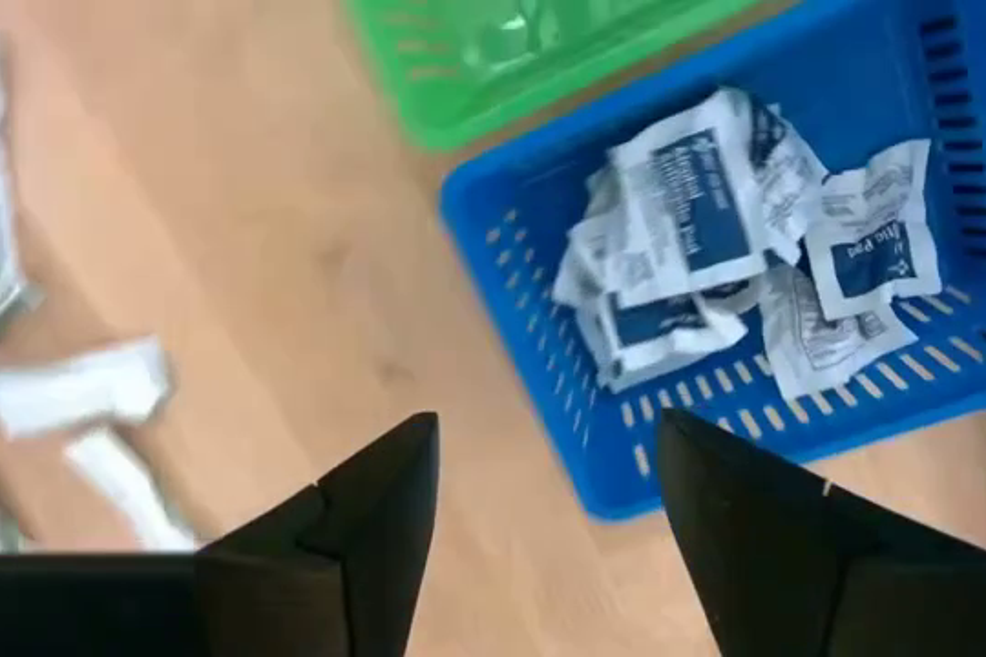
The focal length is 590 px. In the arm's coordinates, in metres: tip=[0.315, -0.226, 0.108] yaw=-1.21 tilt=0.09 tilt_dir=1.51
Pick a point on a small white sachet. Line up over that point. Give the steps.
Small white sachet: pixel (870, 238)
Where the gripper would land: (542, 323)
Gap right in the image ≈ 0.102 m
Gap up in the image ≈ 0.023 m
Image right, in the arm's axes = (cos(yaw), sin(yaw)) = (cos(-1.21), sin(-1.21)) = (0.353, -0.936)
Image up, in the arm's axes = (-sin(yaw), cos(yaw)) = (0.936, 0.353)
Move = gap right · image right + gap up · image up = 0.102 · (0.353, -0.936) + 0.023 · (0.936, 0.353) = (0.058, -0.087) m
Target = tip + move = (0.315, -0.226) + (0.058, -0.087) = (0.373, -0.313) m
Length of the move = √(0.058² + (-0.087)²) = 0.105 m
Lined up before moving (within 0.02 m)? 0.105 ≥ 0.02, so no
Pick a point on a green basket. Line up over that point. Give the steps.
Green basket: pixel (479, 57)
Where the gripper would land: (542, 323)
Gap right in the image ≈ -0.022 m
Gap up in the image ≈ 0.076 m
Image right, in the arm's axes = (cos(yaw), sin(yaw)) = (cos(-1.21), sin(-1.21)) = (0.353, -0.936)
Image up, in the arm's axes = (-sin(yaw), cos(yaw)) = (0.936, 0.353)
Move = gap right · image right + gap up · image up = -0.022 · (0.353, -0.936) + 0.076 · (0.936, 0.353) = (0.063, 0.047) m
Target = tip + move = (0.315, -0.226) + (0.063, 0.047) = (0.378, -0.179) m
Length of the move = √(0.063² + 0.047²) = 0.079 m
Lined up before moving (within 0.02 m)? 0.079 ≥ 0.02, so no
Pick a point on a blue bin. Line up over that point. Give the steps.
Blue bin: pixel (884, 72)
Where the gripper would land: (542, 323)
Gap right in the image ≈ 0.102 m
Gap up in the image ≈ 0.071 m
Image right, in the arm's axes = (cos(yaw), sin(yaw)) = (cos(-1.21), sin(-1.21)) = (0.353, -0.936)
Image up, in the arm's axes = (-sin(yaw), cos(yaw)) = (0.936, 0.353)
Move = gap right · image right + gap up · image up = 0.102 · (0.353, -0.936) + 0.071 · (0.936, 0.353) = (0.102, -0.070) m
Target = tip + move = (0.315, -0.226) + (0.102, -0.070) = (0.417, -0.296) m
Length of the move = √(0.102² + (-0.070)²) = 0.124 m
Lined up before moving (within 0.02 m)? 0.124 ≥ 0.02, so no
